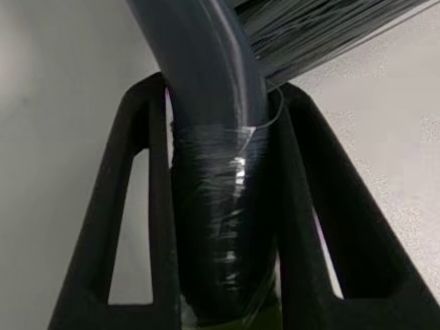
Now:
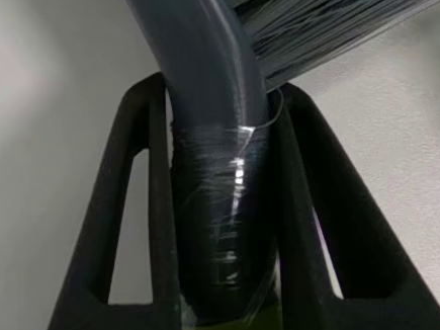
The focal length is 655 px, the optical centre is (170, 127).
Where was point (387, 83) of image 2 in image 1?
out of view
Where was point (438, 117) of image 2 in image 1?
out of view
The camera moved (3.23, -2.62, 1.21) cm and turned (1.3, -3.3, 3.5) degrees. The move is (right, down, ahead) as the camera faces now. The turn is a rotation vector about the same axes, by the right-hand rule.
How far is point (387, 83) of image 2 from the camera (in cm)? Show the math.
Same point in image 1: out of view, so can't triangulate
Depth by eye ≈ 15.5 cm
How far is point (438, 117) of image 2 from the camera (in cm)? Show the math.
Same point in image 1: out of view, so can't triangulate
Depth by eye ≈ 15.5 cm
